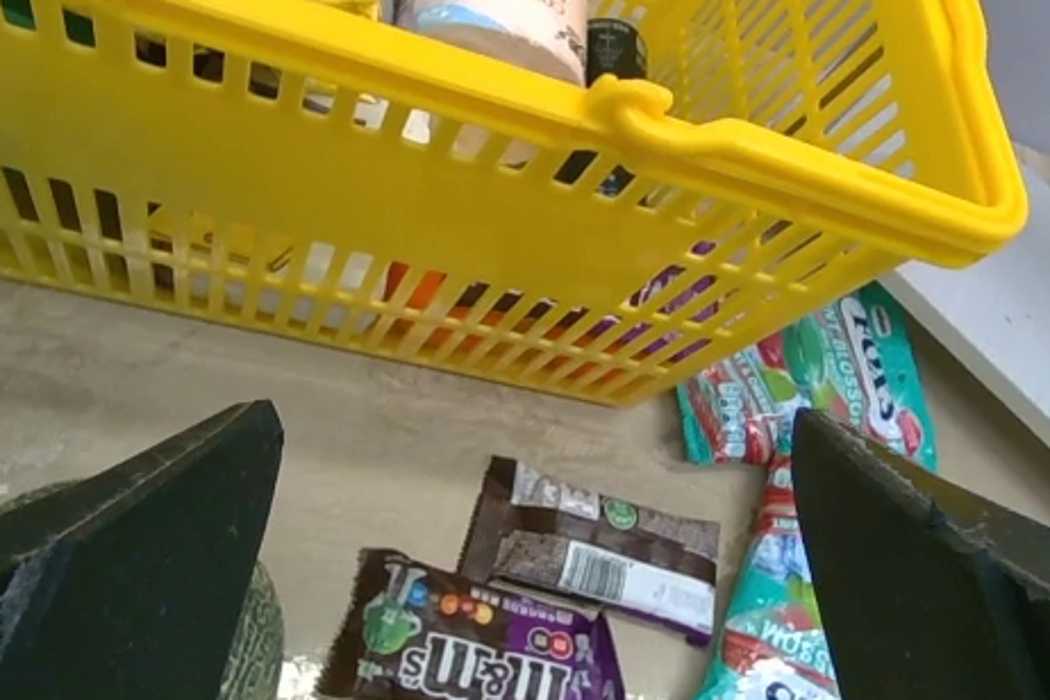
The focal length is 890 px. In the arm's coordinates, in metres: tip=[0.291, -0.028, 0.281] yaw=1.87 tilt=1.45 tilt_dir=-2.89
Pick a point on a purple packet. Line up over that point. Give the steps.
Purple packet: at (487, 657)
Spot straight below the gripper: (305, 686)
Offset right in the picture ≈ 0.071 m
Offset up in the picture ≈ 0.014 m
Picture right, in the arm's axes = (cos(yaw), sin(yaw)) = (cos(1.87), sin(1.87)) = (-0.295, 0.956)
Picture up, in the arm's axes = (-sin(yaw), cos(yaw)) = (-0.956, -0.295)
Move = offset right * picture right + offset up * picture up = 0.071 * (-0.295, 0.956) + 0.014 * (-0.956, -0.295) = (-0.034, 0.064) m
Target = tip + move = (0.291, -0.028) + (-0.034, 0.064) = (0.257, 0.036) m
Distance to move = sqrt((-0.034)^2 + 0.064^2) = 0.072 m
Already lined up (within 0.02 m)? 0.072 >= 0.02, so no
